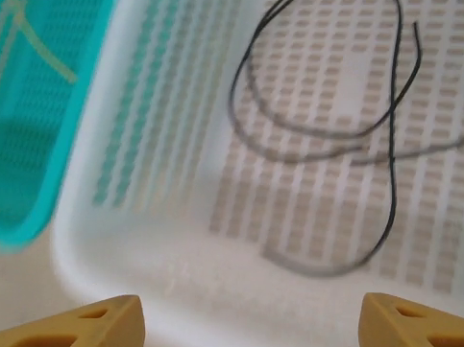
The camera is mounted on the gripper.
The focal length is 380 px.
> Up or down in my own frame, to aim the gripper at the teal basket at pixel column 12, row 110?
Down
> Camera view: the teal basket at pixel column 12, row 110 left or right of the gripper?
Left
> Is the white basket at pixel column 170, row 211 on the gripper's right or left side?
Left
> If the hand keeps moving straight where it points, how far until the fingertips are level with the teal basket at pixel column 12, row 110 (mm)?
327mm
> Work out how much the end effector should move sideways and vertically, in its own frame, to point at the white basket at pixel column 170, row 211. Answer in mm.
Left 60mm; down 75mm
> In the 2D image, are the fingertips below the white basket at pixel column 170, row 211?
Yes
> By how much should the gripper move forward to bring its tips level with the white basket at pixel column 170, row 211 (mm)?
165mm
